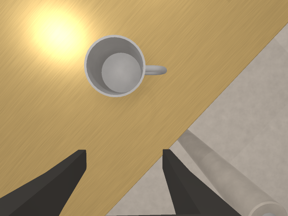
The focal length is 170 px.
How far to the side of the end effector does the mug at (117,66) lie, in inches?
1.1 inches left, approximately.
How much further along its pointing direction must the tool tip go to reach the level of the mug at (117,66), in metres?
Estimated 0.199 metres.
